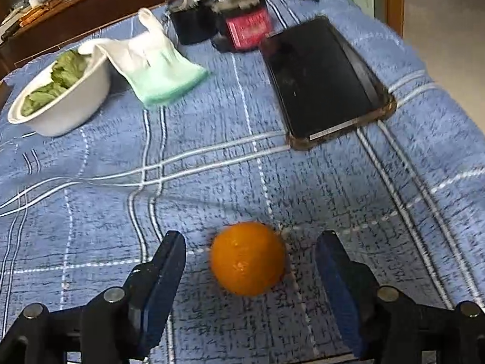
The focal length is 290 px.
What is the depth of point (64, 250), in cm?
17.7
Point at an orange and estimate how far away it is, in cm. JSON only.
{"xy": [248, 255], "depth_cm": 12.1}
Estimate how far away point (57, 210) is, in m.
0.20
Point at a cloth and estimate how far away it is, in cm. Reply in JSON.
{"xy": [419, 199], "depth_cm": 13.5}
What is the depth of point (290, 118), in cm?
19.9
